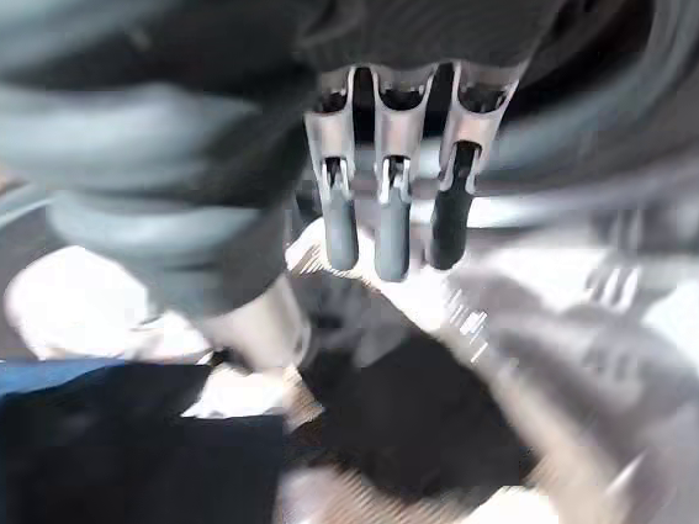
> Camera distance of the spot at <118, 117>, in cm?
7.7 cm
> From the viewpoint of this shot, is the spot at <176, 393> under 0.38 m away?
Yes
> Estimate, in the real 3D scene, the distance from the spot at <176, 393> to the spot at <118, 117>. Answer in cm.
14.6 cm
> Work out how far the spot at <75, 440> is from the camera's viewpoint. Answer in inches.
5.7 in
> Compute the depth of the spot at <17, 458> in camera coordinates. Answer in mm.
130 mm
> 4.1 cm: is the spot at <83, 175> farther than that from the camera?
Yes
